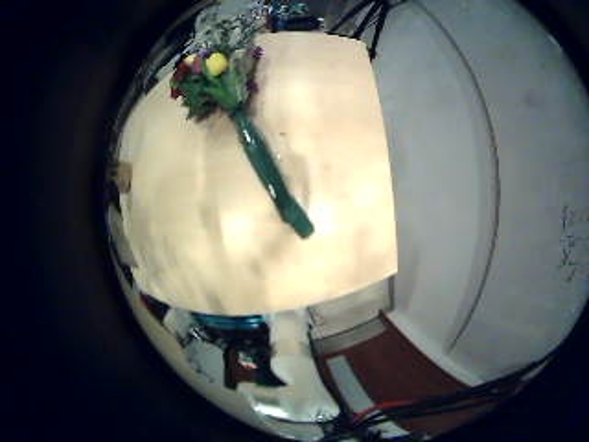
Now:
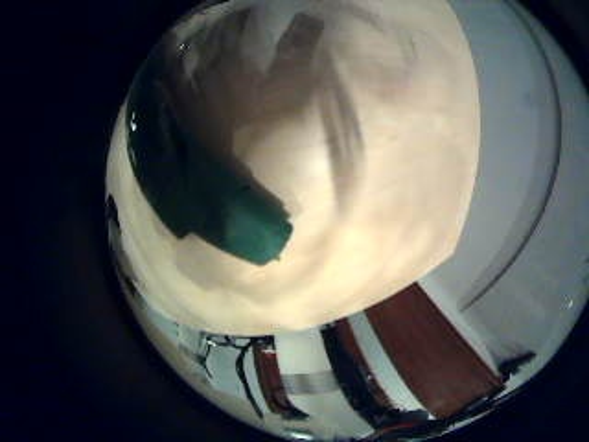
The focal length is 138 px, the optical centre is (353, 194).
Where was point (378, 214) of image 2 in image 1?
[342, 229]
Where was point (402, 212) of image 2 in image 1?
[352, 230]
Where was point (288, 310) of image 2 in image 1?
[294, 280]
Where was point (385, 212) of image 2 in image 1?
[345, 229]
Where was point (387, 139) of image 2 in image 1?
[345, 203]
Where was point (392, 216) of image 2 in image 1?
[348, 231]
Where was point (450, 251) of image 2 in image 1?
[395, 267]
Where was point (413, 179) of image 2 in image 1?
[355, 217]
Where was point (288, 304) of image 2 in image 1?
[296, 274]
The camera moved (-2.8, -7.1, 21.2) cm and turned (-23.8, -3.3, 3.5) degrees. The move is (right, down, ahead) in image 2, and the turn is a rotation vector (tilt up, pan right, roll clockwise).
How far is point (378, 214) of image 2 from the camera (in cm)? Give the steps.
Same point in image 1: (342, 229)
Lens distortion: small
With the camera's turn undone = (342, 229) rotated by (23.8, 3.3, -3.5) degrees = (351, 171)
Disparity in y = 171 - 214 = -43 px
Pixels from centre = 171 - 194 = -23 px
Depth = (focal length * move down - pixels from centre * move ahead) / disparity = (138 * (-7.1) - (-23) * 21.2) / (-43) = (-979.8 - (-487.6)) / (-43) = -492.2 / (-43) = 11.4 cm
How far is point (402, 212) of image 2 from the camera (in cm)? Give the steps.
Same point in image 1: (352, 230)
Lens distortion: small
With the camera's turn undone = (352, 230) rotated by (23.8, 3.3, -3.5) degrees = (360, 171)
Disparity in x = 360 - 402 = -42 px
Pixels from centre = 360 - 353 = 7 px
Depth = (focal length * move right - pixels from centre * move ahead) / disparity = (138 * (-2.8) - 7 * 21.2) / (-42) = (-386.4 - 148.4) / (-42) = -534.8 / (-42) = 12.7 cm
